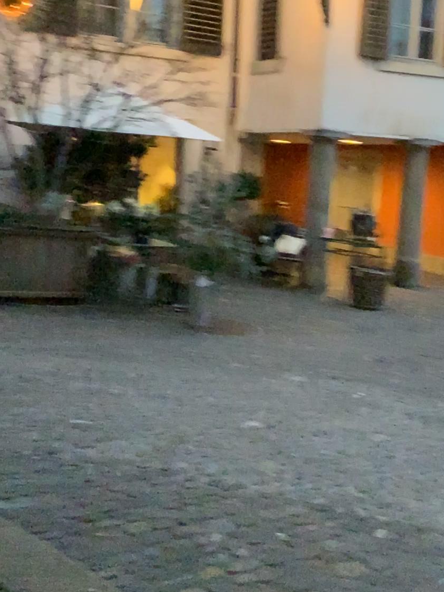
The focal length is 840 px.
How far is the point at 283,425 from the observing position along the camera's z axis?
503 cm

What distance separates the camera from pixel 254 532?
11.8 feet

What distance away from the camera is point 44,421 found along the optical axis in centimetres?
479

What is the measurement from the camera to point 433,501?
397 cm

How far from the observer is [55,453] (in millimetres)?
4318

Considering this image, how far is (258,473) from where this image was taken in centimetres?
423

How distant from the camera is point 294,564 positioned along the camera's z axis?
3342 mm

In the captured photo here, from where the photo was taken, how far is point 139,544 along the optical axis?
3442 mm

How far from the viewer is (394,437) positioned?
4900 millimetres
